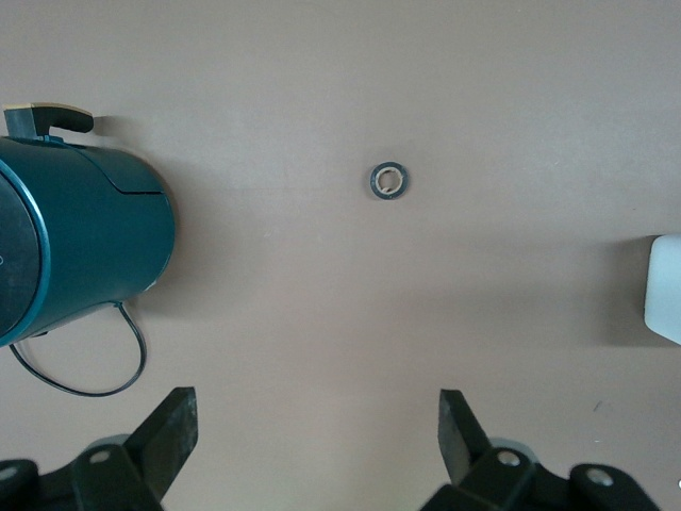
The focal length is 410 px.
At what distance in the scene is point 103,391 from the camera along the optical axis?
0.677 m

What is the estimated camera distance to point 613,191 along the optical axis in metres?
0.581

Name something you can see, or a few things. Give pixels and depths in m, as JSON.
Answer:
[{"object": "black tape roll", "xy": [391, 179], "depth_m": 0.596}]

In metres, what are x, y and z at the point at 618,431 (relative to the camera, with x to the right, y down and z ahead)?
(0.429, 0.268, 0.638)

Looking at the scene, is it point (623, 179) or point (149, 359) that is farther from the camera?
point (149, 359)

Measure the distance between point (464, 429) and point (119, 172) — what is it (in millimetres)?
554

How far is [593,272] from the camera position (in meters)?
0.600

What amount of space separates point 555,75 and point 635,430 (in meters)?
0.549

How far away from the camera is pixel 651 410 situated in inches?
24.75

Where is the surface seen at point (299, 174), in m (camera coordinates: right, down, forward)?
(-0.065, -0.125, 0.602)

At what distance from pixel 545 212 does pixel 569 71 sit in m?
0.192

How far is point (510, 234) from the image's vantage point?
1.965 ft

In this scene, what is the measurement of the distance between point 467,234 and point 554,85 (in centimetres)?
23.4

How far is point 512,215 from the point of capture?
1.949ft

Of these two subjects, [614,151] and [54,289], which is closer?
[54,289]

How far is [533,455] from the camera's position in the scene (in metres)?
0.652

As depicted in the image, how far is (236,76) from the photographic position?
58.5cm

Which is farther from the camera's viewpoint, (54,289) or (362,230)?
(362,230)
